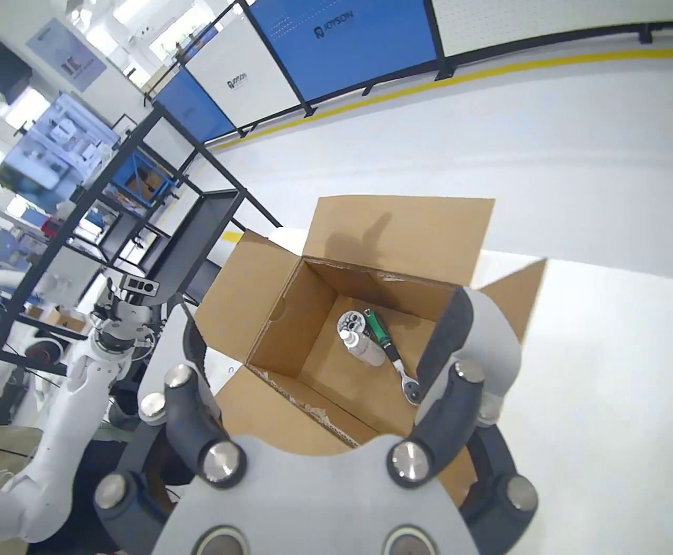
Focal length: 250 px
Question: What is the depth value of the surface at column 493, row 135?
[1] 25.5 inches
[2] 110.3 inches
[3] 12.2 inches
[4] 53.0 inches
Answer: 4

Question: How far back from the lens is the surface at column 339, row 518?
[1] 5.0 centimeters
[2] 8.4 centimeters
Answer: 1

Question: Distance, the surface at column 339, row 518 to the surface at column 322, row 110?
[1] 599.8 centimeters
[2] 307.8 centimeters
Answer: 2

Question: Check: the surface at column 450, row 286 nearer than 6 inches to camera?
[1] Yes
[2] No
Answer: 2

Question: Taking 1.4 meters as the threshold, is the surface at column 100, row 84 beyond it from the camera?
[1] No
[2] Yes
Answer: 2

